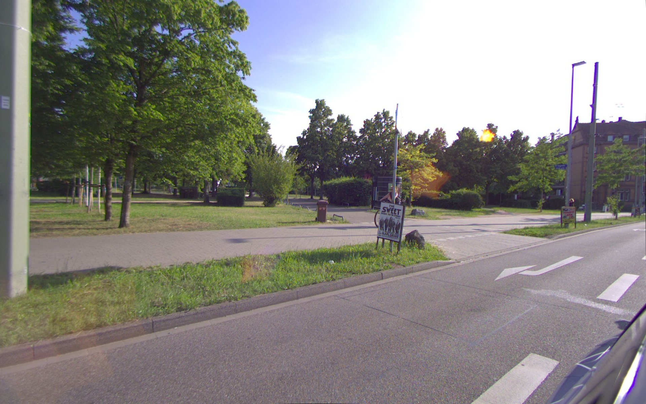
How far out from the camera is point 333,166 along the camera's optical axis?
4772 cm

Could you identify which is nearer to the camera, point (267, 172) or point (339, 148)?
point (267, 172)

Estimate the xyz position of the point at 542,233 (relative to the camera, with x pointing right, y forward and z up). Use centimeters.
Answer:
(973, 1453, -148)

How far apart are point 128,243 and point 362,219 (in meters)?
11.5

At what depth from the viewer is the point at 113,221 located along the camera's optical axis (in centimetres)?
1214

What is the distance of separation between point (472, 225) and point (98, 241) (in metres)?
15.0

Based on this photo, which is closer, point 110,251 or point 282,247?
point 110,251

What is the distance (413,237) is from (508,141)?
5409 centimetres

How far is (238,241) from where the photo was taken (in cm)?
848

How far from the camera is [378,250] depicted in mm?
7934

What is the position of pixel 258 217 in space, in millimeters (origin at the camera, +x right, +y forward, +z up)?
(-2726, 15240, -843)

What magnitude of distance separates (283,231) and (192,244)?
3.25 m

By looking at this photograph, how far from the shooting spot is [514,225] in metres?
17.0

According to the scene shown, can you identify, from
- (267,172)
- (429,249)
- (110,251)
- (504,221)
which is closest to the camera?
(110,251)

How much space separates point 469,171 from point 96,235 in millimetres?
54165

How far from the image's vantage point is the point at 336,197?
3350 centimetres

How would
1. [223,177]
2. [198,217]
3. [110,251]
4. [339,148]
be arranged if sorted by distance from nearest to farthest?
[110,251] → [198,217] → [223,177] → [339,148]

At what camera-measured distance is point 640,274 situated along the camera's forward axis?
22.7 ft

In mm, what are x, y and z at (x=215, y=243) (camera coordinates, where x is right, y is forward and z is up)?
(-2483, 8022, -1047)

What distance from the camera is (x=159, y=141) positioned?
38.1ft

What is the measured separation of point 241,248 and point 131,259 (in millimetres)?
2277

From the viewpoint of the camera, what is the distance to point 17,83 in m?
4.02
